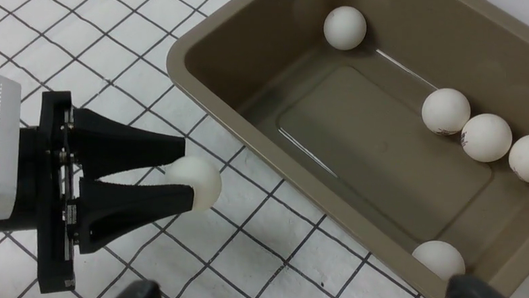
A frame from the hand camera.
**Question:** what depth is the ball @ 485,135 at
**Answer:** 49.9 cm.

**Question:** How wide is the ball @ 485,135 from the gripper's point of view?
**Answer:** 4.0 cm.

